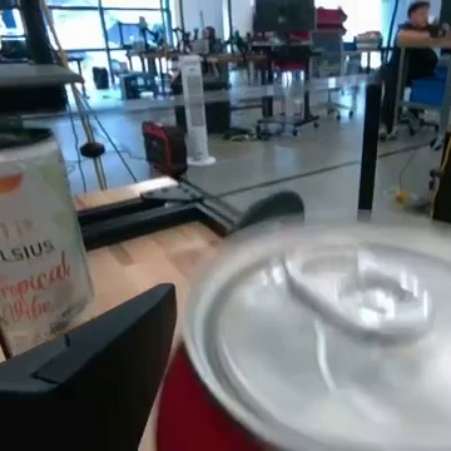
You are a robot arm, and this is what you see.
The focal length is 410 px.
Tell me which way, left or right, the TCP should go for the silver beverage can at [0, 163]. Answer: Easy: left.
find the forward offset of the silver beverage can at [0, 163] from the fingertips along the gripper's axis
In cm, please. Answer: 10.4 cm from the fingertips.
